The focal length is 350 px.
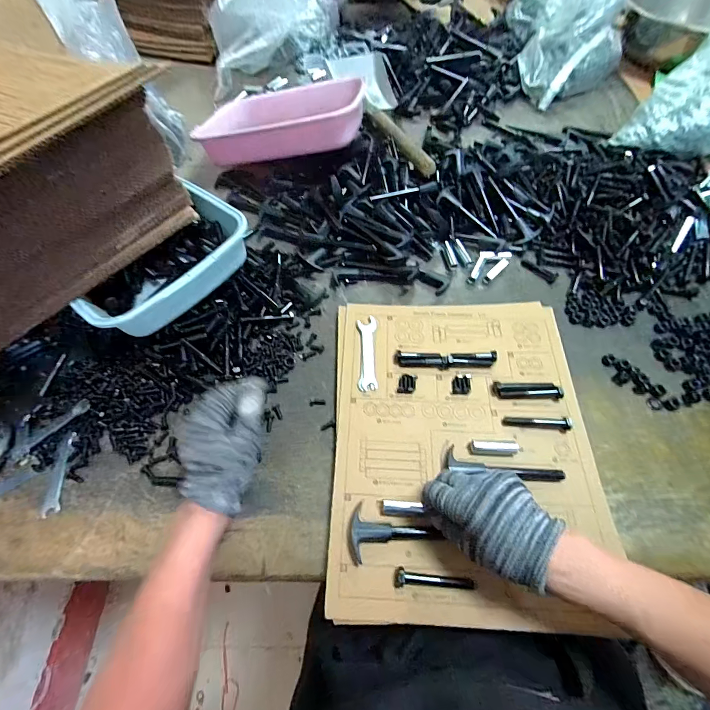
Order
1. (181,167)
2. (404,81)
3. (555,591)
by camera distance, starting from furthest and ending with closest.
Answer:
(404,81) > (181,167) > (555,591)

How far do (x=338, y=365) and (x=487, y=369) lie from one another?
199 mm

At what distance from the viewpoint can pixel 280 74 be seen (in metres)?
0.91

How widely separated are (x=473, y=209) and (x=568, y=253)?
174 millimetres

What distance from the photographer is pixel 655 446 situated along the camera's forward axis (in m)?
0.43

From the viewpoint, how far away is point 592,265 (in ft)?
1.80

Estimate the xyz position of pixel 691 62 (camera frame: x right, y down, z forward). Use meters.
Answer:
(0.649, -0.565, 0.671)

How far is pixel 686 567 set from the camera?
36.5 centimetres

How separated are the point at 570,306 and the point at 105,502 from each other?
68.0cm

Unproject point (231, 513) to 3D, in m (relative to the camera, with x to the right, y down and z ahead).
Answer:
(-0.117, 0.150, 0.330)

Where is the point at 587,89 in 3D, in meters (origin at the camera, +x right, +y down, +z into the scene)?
(0.559, -0.637, 0.834)

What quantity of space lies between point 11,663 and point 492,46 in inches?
66.46

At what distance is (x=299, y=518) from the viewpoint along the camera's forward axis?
394 millimetres

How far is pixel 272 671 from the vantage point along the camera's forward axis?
0.89 m

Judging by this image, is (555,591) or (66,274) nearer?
(555,591)

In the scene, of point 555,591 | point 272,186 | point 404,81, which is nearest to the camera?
point 555,591

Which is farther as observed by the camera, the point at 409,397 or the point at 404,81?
the point at 404,81

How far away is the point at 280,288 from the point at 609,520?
0.50 metres

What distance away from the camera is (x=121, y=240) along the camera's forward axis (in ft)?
1.42

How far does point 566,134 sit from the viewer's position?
0.74 meters

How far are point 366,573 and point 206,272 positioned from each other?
15.56 inches

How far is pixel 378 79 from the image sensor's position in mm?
828

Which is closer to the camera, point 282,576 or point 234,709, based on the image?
point 282,576
